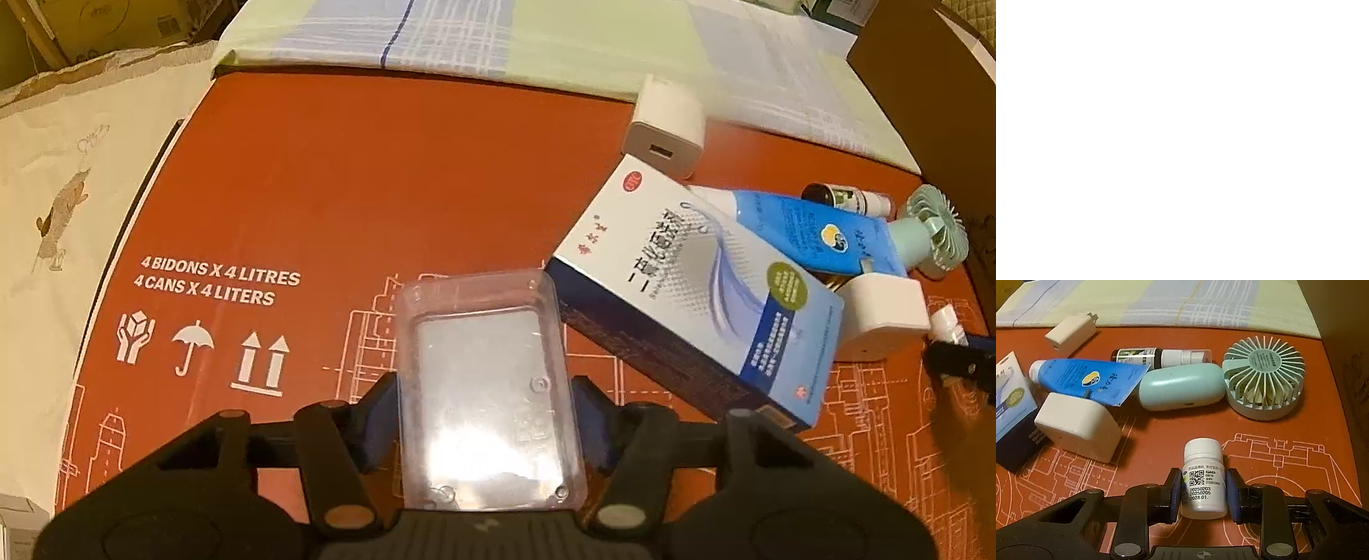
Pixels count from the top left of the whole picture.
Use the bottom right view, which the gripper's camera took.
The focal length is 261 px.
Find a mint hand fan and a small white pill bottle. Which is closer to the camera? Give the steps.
Mint hand fan: at (1239, 384), depth ≈ 17.7 cm
Small white pill bottle: at (1204, 480), depth ≈ 12.7 cm
Comparison: 12.7 < 17.7
Answer: small white pill bottle
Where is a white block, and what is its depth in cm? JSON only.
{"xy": [1079, 426], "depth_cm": 15.0}
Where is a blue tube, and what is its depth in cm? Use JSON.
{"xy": [1086, 379], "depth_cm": 20.5}
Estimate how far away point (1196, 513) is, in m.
0.121
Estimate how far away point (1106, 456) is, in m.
0.175
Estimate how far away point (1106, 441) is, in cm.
16.9
